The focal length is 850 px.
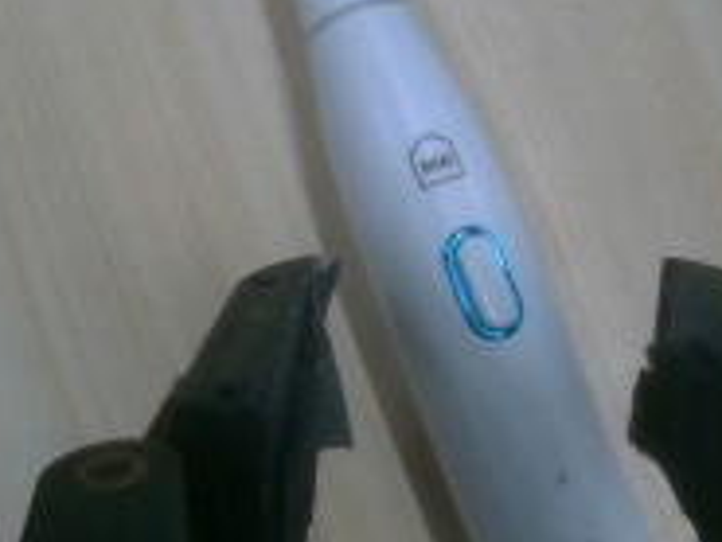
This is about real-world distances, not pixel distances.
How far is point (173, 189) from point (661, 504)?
0.096 meters

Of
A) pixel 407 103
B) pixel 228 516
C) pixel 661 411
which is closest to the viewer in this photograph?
pixel 228 516

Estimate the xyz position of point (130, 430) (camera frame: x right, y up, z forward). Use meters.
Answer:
(-0.036, -0.025, 0.136)

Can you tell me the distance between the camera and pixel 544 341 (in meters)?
0.114

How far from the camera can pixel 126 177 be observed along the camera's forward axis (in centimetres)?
13.7

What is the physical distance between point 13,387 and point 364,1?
0.261ft

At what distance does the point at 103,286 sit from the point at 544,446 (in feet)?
0.237

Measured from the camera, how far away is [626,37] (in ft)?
0.476

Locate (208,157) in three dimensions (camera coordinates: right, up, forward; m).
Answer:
(-0.024, 0.018, 0.138)

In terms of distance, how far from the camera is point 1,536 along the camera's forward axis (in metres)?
0.134

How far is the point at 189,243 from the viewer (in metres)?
0.138

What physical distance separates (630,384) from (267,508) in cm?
9.0

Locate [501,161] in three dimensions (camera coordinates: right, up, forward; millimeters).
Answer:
(24, 18, 142)

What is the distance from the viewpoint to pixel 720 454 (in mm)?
82

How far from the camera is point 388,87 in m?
0.117

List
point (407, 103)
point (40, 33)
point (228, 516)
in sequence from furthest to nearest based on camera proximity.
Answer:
point (40, 33) → point (407, 103) → point (228, 516)

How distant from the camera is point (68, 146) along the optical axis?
137 mm

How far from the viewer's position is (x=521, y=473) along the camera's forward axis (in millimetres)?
112

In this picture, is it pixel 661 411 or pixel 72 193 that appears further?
pixel 72 193

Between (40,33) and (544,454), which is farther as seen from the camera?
(40,33)

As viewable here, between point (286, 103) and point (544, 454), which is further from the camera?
point (286, 103)

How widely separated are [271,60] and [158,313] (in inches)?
1.77

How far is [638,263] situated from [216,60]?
7.9 cm
